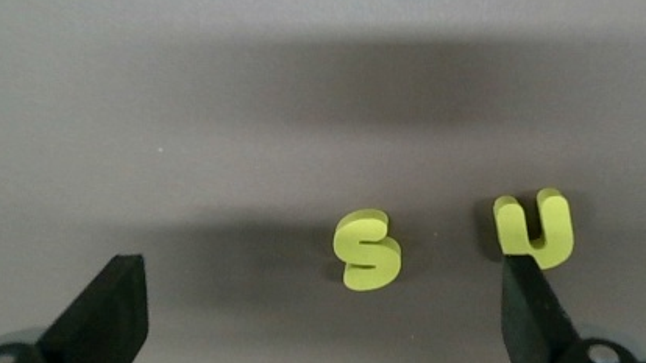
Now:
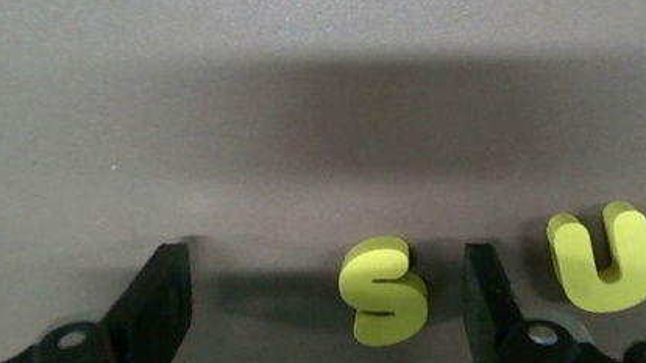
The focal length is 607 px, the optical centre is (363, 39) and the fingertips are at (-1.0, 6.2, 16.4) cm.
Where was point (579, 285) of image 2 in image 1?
[515, 251]
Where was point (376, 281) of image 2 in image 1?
[362, 243]
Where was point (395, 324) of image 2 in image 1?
[375, 275]
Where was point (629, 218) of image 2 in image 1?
[555, 201]
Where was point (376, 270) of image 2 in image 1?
[363, 234]
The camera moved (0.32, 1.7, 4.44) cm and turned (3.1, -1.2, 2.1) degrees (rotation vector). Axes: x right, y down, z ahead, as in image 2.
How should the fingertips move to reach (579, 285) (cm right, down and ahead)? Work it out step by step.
Same point in image 1: (515, 251)
Lens distortion: small
With the camera's turn undone = (515, 251) rotated by (-3.1, 1.2, -2.1) degrees = (540, 284)
Shift in x = 540 − 579 = -39 px
Pixels from centre = 540 − 363 = 177 px
Depth = (focal length × move right − pixels from centre × move ahead) / shift = (607 × 0.32 − 177 × 4.44) / (-39) = (194.24 − 785.88) / (-39) = -591.64 / (-39) = 15.2 cm
Right of the camera = (x − centre x) × depth / focal length = (579 − 363) × 15.2 / 607 = 5.4 cm
Down from the camera = (y − centre y) × depth / focal length = (285 − 39) × 15.2 / 607 = 6.2 cm
Offset = (right, down, depth) − fingertips = (5.4, 6.2, 15.2) − (-1.0, 6.2, 16.4) = (6.4, 0.0, -1.2) cm
Is that point where the fingertips would close? no
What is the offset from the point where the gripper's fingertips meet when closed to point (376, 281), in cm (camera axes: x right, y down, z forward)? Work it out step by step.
Same point in image 1: (362, 243)
Lens distortion: small
With the camera's turn undone = (362, 243) rotated by (-3.1, 1.2, -2.1) degrees = (383, 280)
Shift in x = 383 − 376 = 7 px, too small to triangulate
Depth by eye ≈ 15.0 cm
Right of the camera = (x − centre x) × depth / focal length = (376 − 363) × 15.0 / 607 = 0.3 cm
Down from the camera = (y − centre y) × depth / focal length = (281 − 39) × 15.0 / 607 = 6.0 cm
Offset = (right, down, depth) − fingertips = (0.3, 6.0, 15.0) − (-1.0, 6.2, 16.4) = (1.3, -0.2, -1.4) cm
Is that point where the fingertips would close? yes
